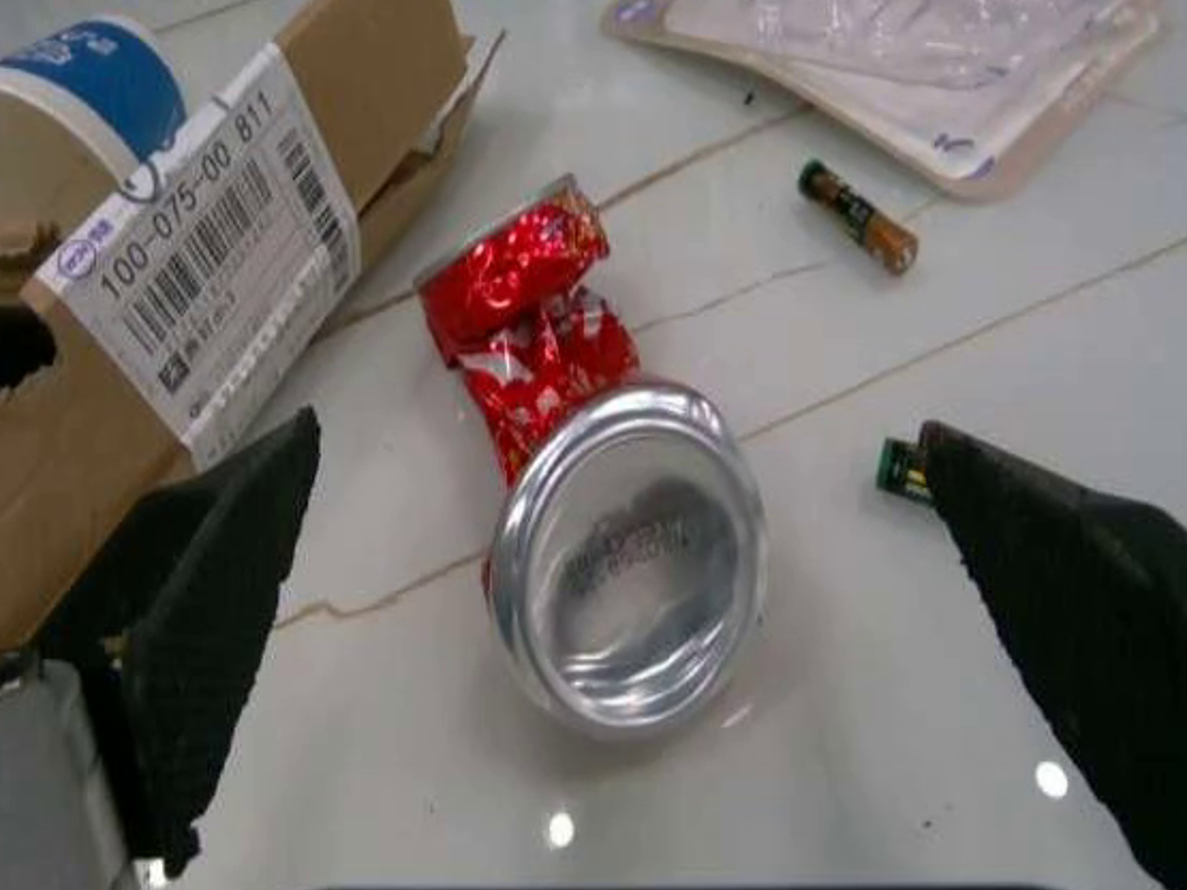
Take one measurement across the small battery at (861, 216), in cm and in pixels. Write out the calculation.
Actual size: about 4.2 cm
Opposite edges: (805, 165), (912, 263)
Apparent size = sqrt((912 - 805)^2 + (263 - 165)^2) = 145 px
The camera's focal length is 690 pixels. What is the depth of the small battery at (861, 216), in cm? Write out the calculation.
Distance = focal length * actual size / apparent size = 690 * 4.2 / 145 = 20.0 cm
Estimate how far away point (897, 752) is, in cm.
13.7
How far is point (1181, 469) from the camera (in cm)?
15.5
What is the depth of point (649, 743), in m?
0.148
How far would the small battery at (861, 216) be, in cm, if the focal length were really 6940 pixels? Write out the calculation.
Distance = focal length * actual size / apparent size = 6940 * 4.2 / 145 = 201.0 cm
